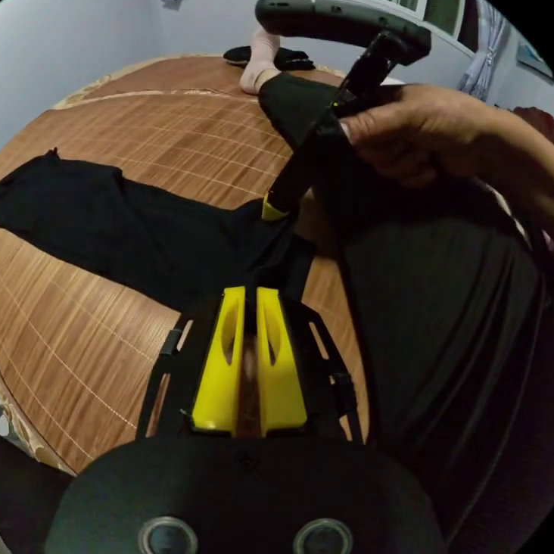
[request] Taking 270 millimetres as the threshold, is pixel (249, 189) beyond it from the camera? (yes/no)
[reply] yes
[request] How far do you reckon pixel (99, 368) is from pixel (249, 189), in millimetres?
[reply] Straight-line distance, pixel (99, 368) to pixel (249, 189): 367 millimetres.
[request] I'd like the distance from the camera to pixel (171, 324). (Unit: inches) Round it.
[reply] The camera sees pixel (171, 324) at a depth of 10 inches.
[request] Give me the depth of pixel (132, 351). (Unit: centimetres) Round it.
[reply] The distance from the camera to pixel (132, 351) is 22 centimetres.
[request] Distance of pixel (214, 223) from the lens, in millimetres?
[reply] Pixel (214, 223) sits 310 millimetres from the camera.
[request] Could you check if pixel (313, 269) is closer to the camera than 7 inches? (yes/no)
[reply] no
